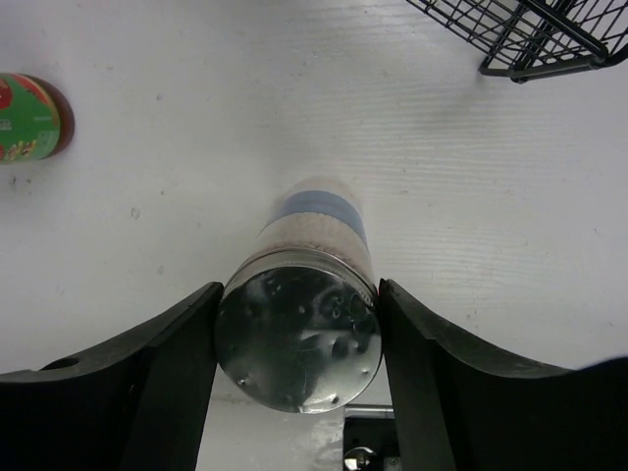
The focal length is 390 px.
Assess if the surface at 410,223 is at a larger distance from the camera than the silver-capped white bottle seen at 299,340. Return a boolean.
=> true
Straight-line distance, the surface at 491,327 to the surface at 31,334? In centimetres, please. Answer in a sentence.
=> Measured in 3D, the distance from the surface at 491,327 to the surface at 31,334 is 36.3 cm.
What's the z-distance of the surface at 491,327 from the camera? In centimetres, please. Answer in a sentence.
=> Along the camera's viewing axis, the surface at 491,327 is 28.9 cm out.
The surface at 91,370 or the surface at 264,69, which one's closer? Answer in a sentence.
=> In the depth comparison of the surface at 264,69 and the surface at 91,370, the closer one is the surface at 91,370.
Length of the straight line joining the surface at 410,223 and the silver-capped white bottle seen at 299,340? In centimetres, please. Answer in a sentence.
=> A string stretched from the surface at 410,223 to the silver-capped white bottle seen at 299,340 would measure 16.7 cm.
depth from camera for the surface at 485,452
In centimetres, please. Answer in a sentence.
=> Looking through the camera, the surface at 485,452 is about 6.3 cm away.
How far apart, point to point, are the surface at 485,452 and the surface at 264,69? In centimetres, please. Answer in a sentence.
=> distance from the surface at 485,452 to the surface at 264,69 is roughly 23.4 cm
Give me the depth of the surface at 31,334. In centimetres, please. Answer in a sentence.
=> Looking through the camera, the surface at 31,334 is about 31.2 cm away.
